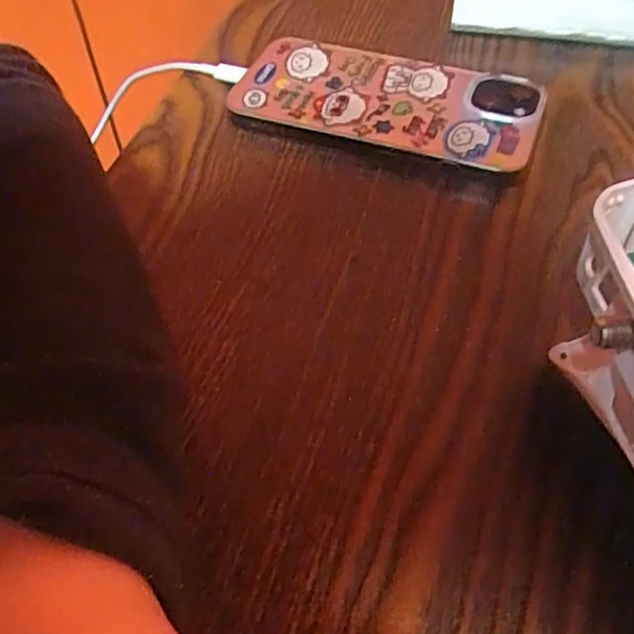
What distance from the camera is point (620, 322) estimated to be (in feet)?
0.55

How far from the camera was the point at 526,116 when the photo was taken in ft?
0.92

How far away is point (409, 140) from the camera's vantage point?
27.1 centimetres

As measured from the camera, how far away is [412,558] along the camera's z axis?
0.18 meters

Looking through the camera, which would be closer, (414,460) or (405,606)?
(405,606)

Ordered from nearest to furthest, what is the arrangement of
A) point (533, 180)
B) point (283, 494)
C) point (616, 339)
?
1. point (616, 339)
2. point (283, 494)
3. point (533, 180)

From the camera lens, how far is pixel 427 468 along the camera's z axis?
0.651 ft

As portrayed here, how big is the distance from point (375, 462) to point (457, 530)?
1.23 inches

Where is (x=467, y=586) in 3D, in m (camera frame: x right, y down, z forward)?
(0.042, 0.076, 0.178)

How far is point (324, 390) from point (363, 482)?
34 mm

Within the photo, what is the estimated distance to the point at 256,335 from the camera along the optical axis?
228 millimetres

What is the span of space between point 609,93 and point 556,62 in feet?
0.10

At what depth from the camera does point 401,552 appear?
0.18m

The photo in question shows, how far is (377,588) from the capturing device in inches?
6.96

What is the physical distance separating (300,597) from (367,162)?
0.583 ft

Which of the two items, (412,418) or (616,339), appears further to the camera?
(412,418)

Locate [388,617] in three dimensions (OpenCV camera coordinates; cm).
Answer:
(1.9, 8.2, 17.2)

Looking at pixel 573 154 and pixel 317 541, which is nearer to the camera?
pixel 317 541

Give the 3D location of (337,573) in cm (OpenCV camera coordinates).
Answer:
(0.6, 7.3, 17.9)

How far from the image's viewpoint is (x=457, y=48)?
0.33 m

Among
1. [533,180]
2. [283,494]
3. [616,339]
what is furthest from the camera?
[533,180]

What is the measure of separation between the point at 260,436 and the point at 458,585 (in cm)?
7.4

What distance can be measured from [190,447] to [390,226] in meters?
0.12
